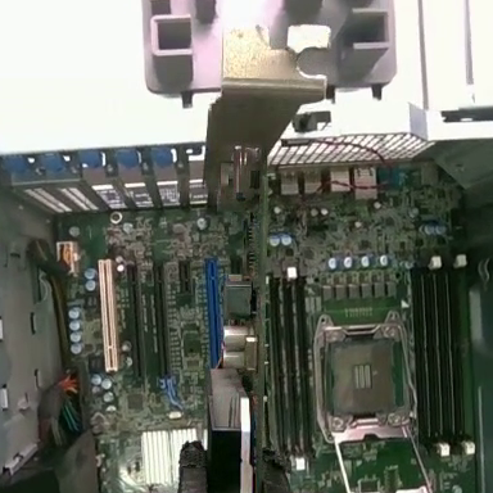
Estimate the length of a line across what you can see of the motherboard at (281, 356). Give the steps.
Actual size ≈ 31.0 cm
Endpoints: (80, 368), (467, 346)
Size in pixels = √((467 − 80)² + (368 − 346)²) = 388 px
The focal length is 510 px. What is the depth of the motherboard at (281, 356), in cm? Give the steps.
Depth = focal length × actual size ÷ size in pixels = 510 × 31.0 ÷ 388 = 40.7 cm
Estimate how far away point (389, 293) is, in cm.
40.0
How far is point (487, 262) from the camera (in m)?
0.380
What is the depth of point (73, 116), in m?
0.247
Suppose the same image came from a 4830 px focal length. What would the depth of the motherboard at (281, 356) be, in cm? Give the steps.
Depth = focal length × actual size ÷ size in pixels = 4830 × 31.0 ÷ 388 = 385.9 cm
